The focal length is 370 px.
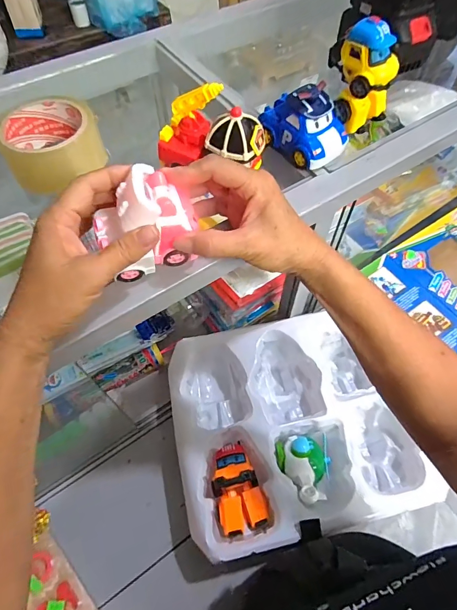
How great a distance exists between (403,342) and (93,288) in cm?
24.9

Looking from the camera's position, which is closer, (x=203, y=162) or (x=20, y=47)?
(x=203, y=162)

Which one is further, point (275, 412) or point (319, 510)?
point (275, 412)

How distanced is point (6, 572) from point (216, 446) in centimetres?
32.1

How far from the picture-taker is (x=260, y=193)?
0.286m

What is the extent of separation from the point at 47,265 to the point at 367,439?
1.780ft

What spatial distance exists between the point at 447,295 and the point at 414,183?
0.952ft

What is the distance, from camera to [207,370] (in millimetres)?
632

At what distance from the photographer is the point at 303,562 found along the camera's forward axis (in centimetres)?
37.8

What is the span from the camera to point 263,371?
61.7cm

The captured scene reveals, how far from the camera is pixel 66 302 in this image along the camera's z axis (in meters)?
0.252

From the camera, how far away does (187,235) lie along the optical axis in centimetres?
28.4

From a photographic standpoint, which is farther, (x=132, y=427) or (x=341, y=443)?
(x=132, y=427)

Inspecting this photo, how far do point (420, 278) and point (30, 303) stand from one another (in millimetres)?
610

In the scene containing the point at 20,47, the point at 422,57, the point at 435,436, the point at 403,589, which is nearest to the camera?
the point at 403,589

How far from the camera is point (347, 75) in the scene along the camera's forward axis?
38.2cm

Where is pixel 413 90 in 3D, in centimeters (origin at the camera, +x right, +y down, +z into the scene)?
(46.5, -53.9, 90.3)

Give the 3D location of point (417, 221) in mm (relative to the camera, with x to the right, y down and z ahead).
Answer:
(378, -167, 729)

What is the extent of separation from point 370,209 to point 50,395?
0.696 m

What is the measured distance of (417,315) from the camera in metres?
0.612

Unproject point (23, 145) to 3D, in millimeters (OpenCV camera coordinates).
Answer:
(-221, -172, 394)

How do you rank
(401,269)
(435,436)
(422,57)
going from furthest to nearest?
1. (401,269)
2. (422,57)
3. (435,436)

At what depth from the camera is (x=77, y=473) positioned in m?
0.555
